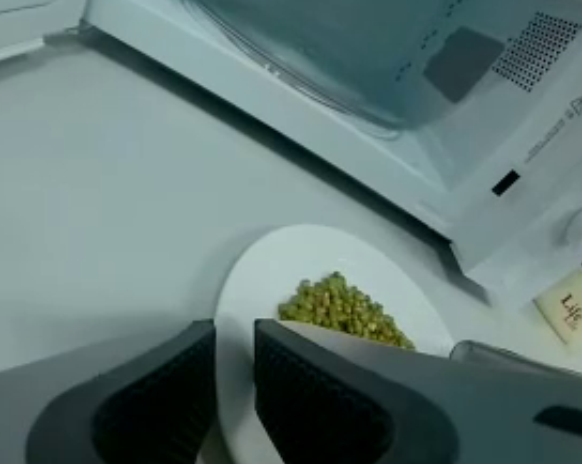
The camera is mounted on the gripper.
[INFO] the spot at pixel <170, 338> distance from lens: 10 centimeters
[INFO] camera depth of the spot at pixel <533, 99>: 19 centimeters
[INFO] which farther the spot at pixel <437, 33> vs the spot at pixel <108, 112>: the spot at pixel <437, 33>
[INFO] the spot at pixel <409, 35> depth value: 37 centimeters
[INFO] nearest to cam (the spot at pixel <20, 308>|the spot at pixel <159, 105>): the spot at pixel <20, 308>
